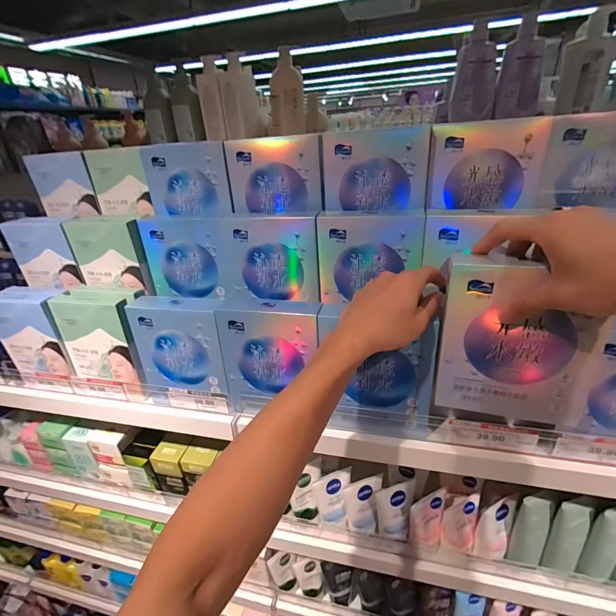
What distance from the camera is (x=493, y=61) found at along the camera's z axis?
755 millimetres

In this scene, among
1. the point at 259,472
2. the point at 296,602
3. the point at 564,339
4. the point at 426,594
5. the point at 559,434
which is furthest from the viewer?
the point at 296,602

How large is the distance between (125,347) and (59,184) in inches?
13.46

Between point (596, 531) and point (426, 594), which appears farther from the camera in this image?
point (426, 594)

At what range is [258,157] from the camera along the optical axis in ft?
1.66

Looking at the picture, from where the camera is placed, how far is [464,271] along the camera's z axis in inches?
13.34

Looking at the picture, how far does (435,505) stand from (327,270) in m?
0.42

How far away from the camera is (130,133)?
1114 millimetres

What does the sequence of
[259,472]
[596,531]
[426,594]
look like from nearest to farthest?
[259,472] < [596,531] < [426,594]

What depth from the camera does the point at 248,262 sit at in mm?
522

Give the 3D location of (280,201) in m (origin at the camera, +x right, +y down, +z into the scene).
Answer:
(-0.042, -0.162, 0.527)

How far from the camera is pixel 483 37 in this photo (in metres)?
0.75

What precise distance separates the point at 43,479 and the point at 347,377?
848 millimetres

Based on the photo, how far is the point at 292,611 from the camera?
0.78 meters

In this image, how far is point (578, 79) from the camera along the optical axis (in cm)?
71.2

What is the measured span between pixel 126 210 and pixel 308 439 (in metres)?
0.53

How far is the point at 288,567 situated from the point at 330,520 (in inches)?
10.09

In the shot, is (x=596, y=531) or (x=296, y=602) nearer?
(x=596, y=531)

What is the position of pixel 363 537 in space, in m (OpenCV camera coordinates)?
(0.095, 0.397, 0.598)

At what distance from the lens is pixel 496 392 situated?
378mm

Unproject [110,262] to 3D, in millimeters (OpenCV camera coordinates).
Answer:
(-322, -74, 563)

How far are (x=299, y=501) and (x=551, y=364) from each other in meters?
0.47

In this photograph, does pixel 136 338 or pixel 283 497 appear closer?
pixel 283 497
